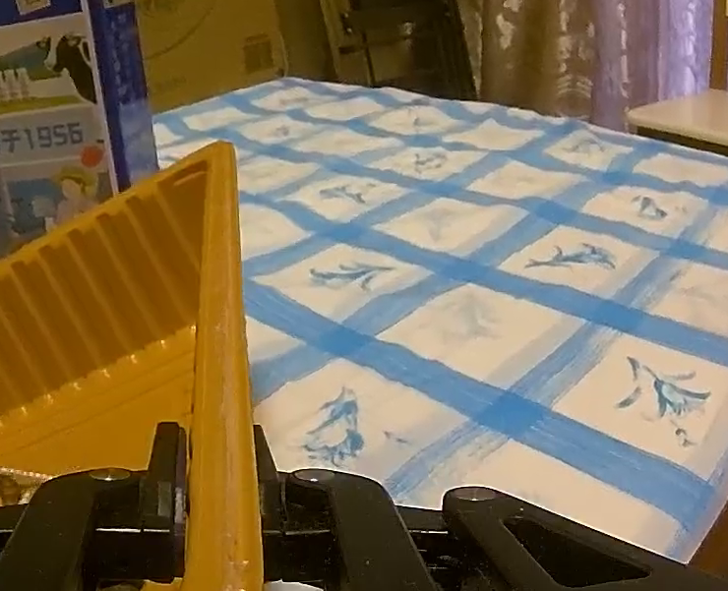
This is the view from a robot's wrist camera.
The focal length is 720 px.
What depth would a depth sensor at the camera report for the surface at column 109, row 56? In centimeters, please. about 41.4cm
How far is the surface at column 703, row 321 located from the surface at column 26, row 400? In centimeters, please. about 36.0cm
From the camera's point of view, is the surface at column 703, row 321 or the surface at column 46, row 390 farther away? the surface at column 703, row 321
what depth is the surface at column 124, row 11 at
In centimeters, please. about 44.6cm
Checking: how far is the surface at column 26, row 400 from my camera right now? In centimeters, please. about 30.2cm
